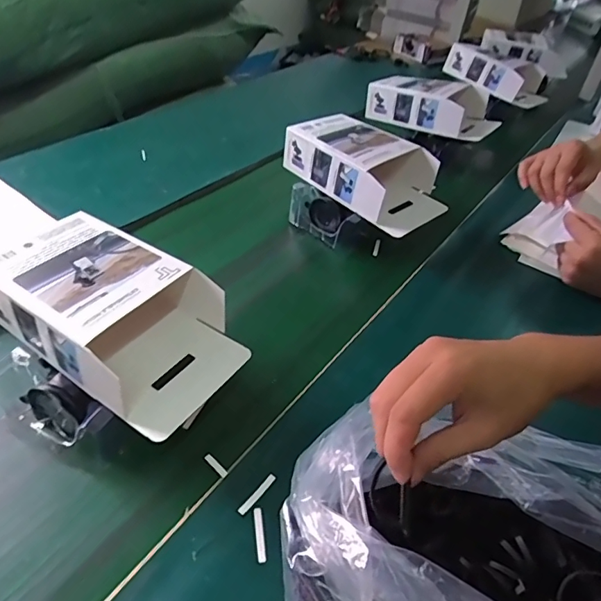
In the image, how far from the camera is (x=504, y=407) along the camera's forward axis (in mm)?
276

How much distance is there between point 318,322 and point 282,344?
0.09m

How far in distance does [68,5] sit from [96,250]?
49.84 inches

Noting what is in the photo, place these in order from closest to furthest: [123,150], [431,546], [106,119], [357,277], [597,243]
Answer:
[431,546] → [597,243] → [357,277] → [123,150] → [106,119]

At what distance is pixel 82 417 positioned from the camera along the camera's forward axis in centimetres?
44.4

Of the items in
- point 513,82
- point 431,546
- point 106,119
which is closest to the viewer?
point 431,546

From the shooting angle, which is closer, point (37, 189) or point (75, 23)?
point (37, 189)

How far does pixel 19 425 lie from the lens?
1.561 ft

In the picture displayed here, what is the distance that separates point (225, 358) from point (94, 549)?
19.9 cm

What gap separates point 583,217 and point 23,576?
78.2cm

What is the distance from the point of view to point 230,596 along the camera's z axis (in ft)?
1.25

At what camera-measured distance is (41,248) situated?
0.49 meters

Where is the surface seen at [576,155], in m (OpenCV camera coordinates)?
(0.420, -0.221, 0.734)

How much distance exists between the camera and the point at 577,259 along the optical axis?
679 mm

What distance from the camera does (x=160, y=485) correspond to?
0.45m

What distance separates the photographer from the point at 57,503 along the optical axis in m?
0.43

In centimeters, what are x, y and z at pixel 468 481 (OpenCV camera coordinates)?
(13.0, 14.0, 37.4)

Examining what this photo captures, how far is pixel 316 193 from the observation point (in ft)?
2.62

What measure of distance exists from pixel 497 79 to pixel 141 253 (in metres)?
1.12

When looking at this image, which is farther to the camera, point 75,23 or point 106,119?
point 106,119

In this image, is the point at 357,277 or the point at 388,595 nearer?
the point at 388,595

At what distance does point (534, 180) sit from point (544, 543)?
0.58 metres

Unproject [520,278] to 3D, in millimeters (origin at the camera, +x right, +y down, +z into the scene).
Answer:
(347, -35, 762)
